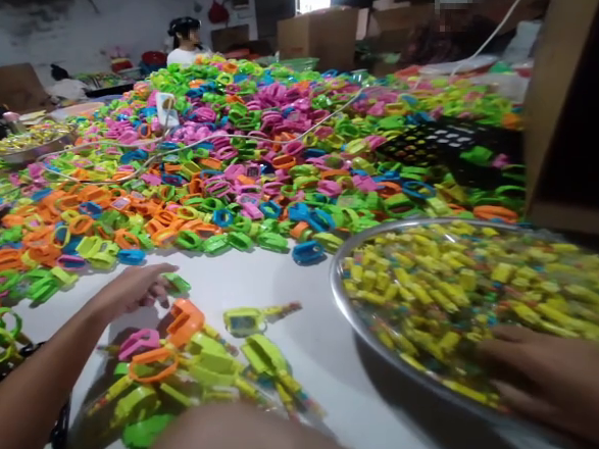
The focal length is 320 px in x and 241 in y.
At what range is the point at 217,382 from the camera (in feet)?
1.328

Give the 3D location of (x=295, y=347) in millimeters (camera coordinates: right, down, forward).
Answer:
(-17, 213, 487)

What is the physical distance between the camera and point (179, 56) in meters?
2.221

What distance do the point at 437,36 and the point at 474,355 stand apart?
7.532 ft

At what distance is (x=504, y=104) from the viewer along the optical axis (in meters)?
1.060

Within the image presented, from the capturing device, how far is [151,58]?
168.74 inches

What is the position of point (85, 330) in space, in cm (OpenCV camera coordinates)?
(-24.2, 16.4, 33.8)

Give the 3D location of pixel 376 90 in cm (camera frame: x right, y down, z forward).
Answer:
(21.8, -53.2, 100.4)

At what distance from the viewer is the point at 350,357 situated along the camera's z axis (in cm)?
49.1

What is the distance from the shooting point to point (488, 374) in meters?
0.418

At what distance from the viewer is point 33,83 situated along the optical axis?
3149 millimetres

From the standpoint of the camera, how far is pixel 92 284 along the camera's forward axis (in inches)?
22.39

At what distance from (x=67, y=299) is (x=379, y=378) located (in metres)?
0.513

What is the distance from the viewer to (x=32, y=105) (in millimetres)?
3391
